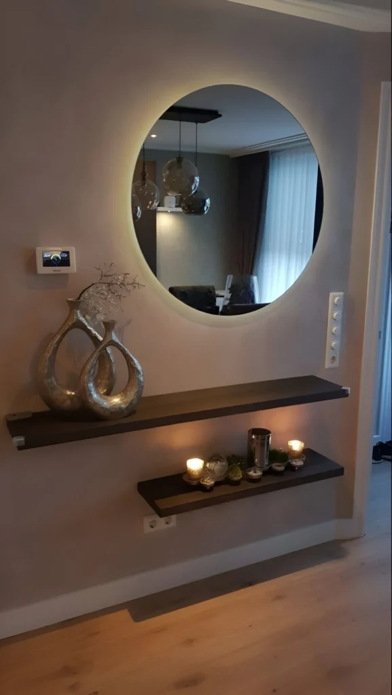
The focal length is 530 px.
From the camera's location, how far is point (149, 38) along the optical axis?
5.15ft

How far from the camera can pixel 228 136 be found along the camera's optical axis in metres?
1.74

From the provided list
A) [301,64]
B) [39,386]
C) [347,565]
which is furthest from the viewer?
[301,64]

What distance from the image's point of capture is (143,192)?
1640 mm

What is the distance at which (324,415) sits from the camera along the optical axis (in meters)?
2.16

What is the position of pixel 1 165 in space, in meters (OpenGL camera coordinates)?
(-0.53, 0.50, -1.45)

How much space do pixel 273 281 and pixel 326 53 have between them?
0.80 m

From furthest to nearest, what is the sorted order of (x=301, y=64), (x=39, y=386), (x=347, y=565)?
(x=301, y=64) → (x=39, y=386) → (x=347, y=565)

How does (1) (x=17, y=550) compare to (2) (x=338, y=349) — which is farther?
(2) (x=338, y=349)

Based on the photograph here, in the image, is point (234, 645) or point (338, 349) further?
point (338, 349)

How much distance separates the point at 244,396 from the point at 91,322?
58 cm

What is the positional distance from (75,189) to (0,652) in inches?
55.8

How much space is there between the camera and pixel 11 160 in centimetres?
146

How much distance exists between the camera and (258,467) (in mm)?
1915

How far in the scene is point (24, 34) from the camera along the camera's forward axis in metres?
1.41

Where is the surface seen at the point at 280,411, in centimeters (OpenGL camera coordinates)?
(33, -25, -206)

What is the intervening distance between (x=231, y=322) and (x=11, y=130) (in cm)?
91

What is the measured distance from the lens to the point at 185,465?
1903mm

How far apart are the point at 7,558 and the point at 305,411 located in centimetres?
119

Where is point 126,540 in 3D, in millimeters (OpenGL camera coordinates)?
(-241, -664, -1826)

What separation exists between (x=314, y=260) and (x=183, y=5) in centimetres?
94

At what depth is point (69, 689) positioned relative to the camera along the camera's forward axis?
4.95ft

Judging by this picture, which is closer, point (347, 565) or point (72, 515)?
point (347, 565)
